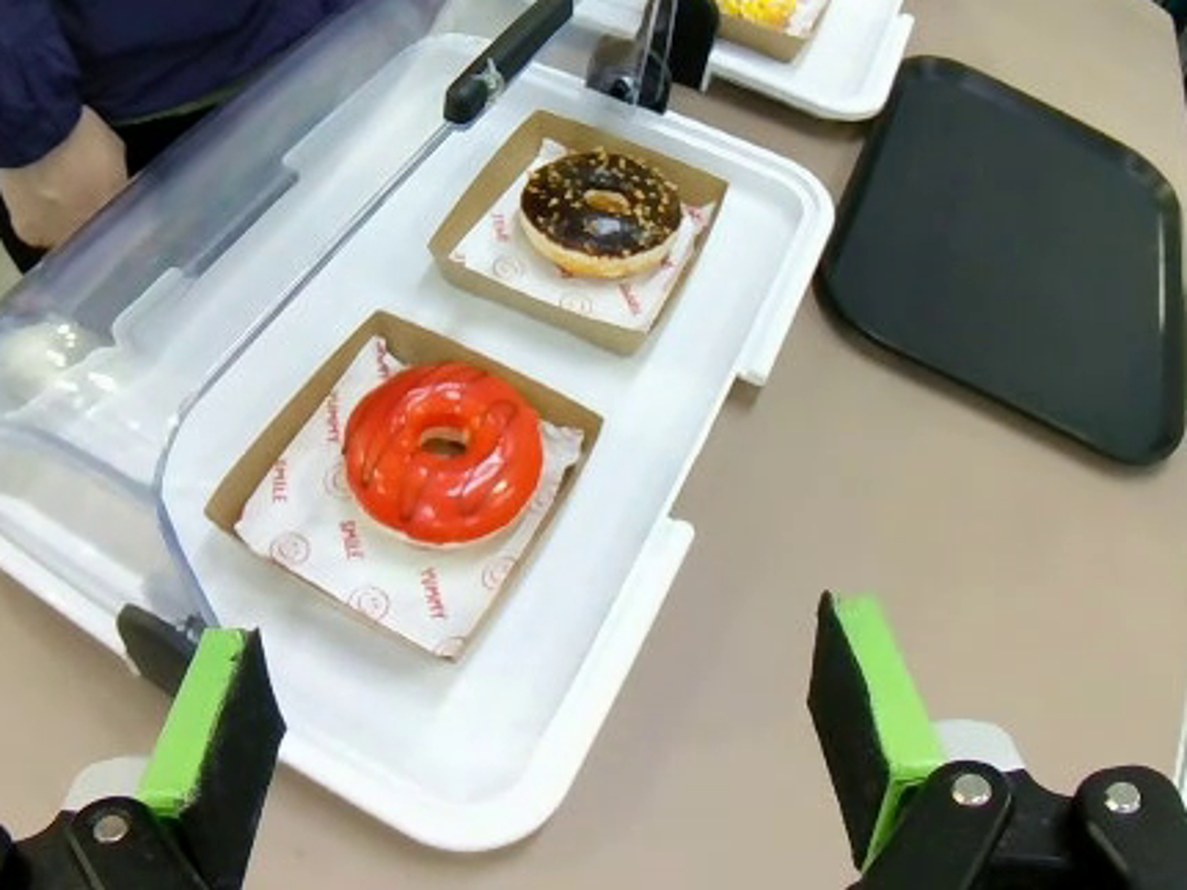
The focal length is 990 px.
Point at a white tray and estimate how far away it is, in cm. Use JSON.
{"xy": [461, 750], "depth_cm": 39.7}
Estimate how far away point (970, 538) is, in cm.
47.8
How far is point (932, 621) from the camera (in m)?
0.448
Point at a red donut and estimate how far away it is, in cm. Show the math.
Position in the image: (444, 453)
Opposite edges: (345, 453), (541, 453)
Apparent size = 541 - 345 = 196 px
Physical size ~ 8.9 cm
Distance from the camera = focal length * physical size / apparent size = 990 * 8.9 / 196 = 45.0 cm
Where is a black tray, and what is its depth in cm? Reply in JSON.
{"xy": [1006, 241], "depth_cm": 61.8}
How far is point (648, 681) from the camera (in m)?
0.425
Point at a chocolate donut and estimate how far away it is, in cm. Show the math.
Position in the image: (604, 213)
Opposite edges: (521, 213), (681, 213)
Apparent size = 681 - 521 = 160 px
Physical size ~ 9.4 cm
Distance from the camera = focal length * physical size / apparent size = 990 * 9.4 / 160 = 58.2 cm
